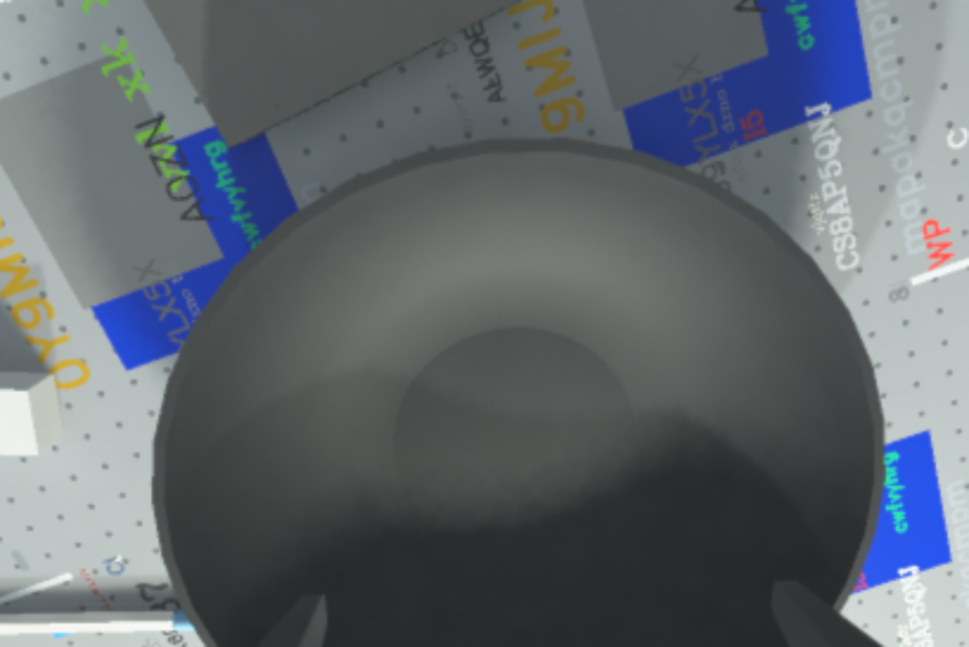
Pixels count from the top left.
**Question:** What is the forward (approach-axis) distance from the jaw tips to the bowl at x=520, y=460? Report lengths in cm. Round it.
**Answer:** About 11 cm along the axis.

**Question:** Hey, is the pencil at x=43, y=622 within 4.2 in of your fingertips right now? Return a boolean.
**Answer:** False

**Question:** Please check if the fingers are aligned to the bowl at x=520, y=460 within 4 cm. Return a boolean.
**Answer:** True

